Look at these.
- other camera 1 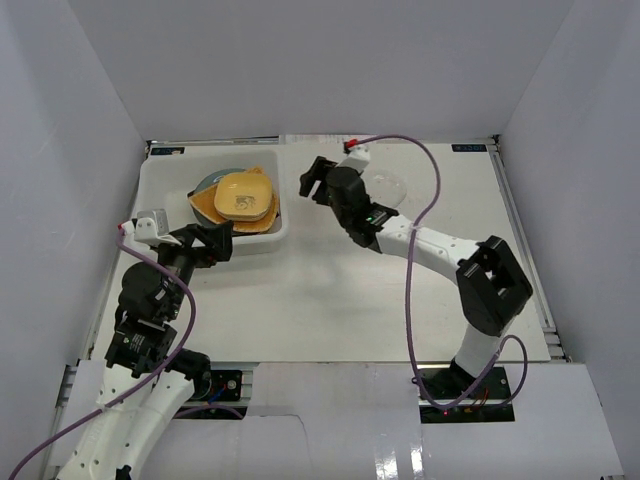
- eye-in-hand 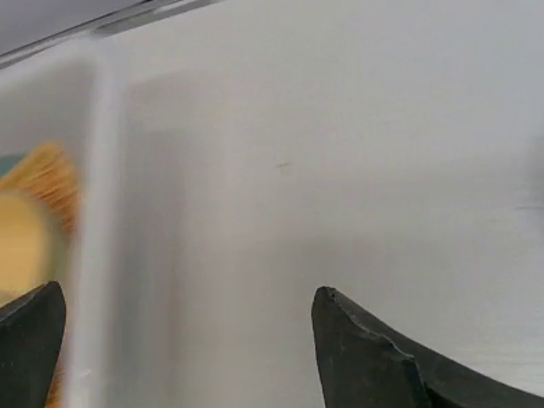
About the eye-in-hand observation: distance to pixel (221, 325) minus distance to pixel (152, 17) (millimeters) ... -173
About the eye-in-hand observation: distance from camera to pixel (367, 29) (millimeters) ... 410
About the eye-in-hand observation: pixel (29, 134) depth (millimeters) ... 393
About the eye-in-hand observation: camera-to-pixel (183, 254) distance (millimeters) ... 396
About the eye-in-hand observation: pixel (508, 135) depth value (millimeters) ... 336
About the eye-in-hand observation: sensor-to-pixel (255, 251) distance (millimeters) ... 374
